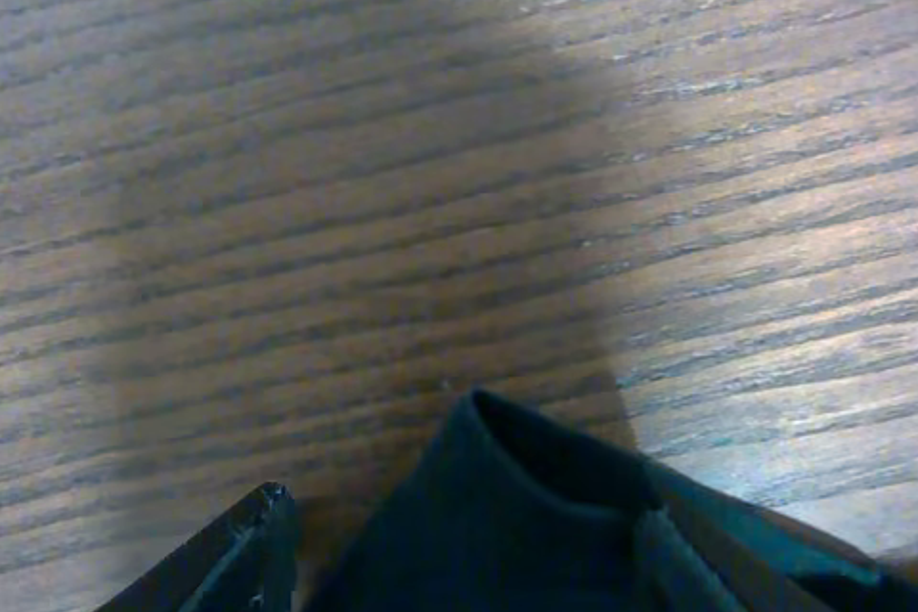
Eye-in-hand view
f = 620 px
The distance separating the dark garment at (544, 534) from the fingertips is 1.5 centimeters.
